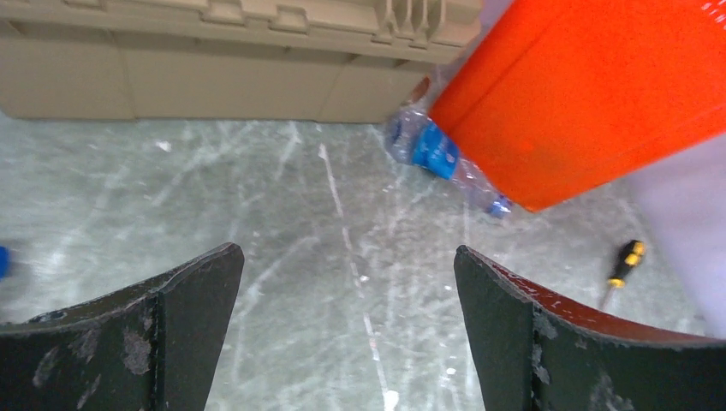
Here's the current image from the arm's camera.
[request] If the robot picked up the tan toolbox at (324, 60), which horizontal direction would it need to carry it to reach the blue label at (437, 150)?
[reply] right
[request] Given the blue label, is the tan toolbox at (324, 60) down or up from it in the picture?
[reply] up
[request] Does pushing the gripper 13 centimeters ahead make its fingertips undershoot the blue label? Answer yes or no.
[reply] yes
